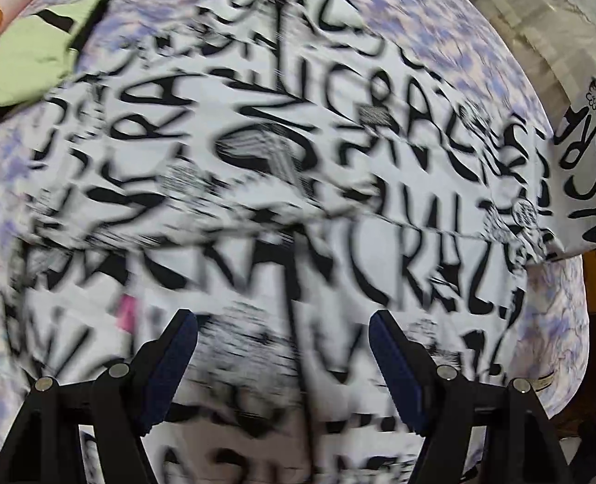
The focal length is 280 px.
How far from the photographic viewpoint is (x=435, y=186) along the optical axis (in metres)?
0.302

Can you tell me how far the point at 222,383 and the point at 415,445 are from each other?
0.214 m

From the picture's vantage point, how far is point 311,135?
29.7 centimetres

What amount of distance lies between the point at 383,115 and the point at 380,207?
0.422 feet

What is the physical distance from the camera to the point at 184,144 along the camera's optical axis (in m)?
0.268

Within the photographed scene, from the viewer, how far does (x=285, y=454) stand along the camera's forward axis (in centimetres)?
20.2

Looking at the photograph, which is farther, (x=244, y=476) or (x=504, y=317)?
(x=504, y=317)

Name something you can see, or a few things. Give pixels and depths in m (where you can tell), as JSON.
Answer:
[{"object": "green cloth", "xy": [32, 63]}, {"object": "black-and-white lettered garment", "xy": [272, 215], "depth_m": 0.265}]

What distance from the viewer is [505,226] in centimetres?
28.9

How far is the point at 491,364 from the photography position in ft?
0.815

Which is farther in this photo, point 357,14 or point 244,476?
point 357,14

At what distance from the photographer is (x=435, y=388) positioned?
0.068 metres

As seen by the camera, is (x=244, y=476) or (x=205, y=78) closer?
(x=244, y=476)

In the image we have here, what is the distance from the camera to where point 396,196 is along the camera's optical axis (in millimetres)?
292

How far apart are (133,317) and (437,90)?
0.469m

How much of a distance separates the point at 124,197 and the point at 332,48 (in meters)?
0.323

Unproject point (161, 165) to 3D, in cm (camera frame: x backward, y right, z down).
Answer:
(-25.6, -13.8, -7.9)

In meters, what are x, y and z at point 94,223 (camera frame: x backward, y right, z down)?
(-0.227, -0.200, -0.019)
